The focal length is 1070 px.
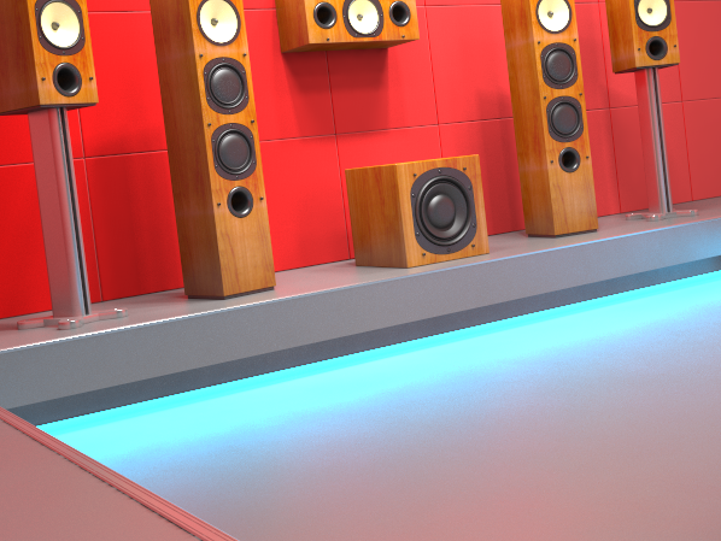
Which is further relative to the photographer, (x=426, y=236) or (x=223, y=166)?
(x=426, y=236)

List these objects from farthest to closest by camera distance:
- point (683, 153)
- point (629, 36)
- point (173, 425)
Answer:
point (683, 153)
point (629, 36)
point (173, 425)

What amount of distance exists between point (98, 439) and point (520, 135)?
220 centimetres

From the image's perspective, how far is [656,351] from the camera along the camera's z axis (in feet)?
9.96

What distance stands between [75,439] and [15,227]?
1033 millimetres

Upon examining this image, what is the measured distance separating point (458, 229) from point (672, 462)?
72.0 inches

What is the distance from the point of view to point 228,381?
11.0 ft

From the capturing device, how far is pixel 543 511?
1849 mm

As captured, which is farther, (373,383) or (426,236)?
(426,236)

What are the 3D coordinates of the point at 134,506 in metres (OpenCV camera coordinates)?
(-0.27, 0.28, 1.31)

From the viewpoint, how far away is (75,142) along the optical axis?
12.1 feet

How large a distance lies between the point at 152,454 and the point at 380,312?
3.40 ft

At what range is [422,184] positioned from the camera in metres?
3.68

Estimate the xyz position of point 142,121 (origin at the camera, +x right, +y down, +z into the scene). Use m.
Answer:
(-0.77, -0.53, 3.80)

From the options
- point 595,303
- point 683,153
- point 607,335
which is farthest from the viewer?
point 683,153

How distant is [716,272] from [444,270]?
153 cm

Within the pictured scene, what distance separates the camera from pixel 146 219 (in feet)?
12.5

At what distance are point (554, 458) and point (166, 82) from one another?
1.91 meters

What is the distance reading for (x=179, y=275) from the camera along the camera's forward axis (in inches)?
153

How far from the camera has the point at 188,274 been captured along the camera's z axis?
3.50 meters

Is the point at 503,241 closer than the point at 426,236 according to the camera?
No

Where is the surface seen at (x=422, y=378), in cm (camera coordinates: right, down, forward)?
(18, 31, 305)

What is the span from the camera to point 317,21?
3.88m
